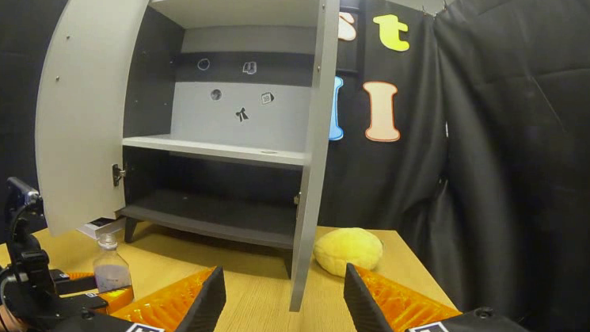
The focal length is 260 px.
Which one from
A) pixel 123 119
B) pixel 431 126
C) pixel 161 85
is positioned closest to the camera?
pixel 123 119

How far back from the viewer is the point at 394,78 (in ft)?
3.430

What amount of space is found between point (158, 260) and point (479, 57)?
4.535 ft

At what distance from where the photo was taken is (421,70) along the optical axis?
3.444ft

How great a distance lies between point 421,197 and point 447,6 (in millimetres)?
1128

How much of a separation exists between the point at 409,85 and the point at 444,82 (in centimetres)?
20.1

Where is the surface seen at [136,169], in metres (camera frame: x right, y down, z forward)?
(-0.445, 0.014, 0.613)

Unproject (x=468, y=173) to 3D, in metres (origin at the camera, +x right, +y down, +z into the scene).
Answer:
(0.731, 0.040, 0.882)

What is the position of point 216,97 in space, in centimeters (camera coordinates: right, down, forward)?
(-25.7, -25.8, 77.6)

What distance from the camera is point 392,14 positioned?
1.031 meters

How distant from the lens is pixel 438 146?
104.5cm

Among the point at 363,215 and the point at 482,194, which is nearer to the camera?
the point at 482,194

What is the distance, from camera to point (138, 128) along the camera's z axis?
0.611m

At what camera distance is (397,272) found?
0.677 metres

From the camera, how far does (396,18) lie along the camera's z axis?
1.032m

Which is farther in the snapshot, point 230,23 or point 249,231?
point 230,23

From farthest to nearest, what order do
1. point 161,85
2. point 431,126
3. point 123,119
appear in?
point 431,126 → point 161,85 → point 123,119

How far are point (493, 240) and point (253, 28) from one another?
1.212m

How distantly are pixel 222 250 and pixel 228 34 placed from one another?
784 millimetres

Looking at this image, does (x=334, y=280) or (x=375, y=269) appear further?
(x=375, y=269)

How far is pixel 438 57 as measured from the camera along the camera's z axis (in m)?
1.027

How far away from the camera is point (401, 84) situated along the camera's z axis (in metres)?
1.050

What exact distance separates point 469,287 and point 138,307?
1.151 metres
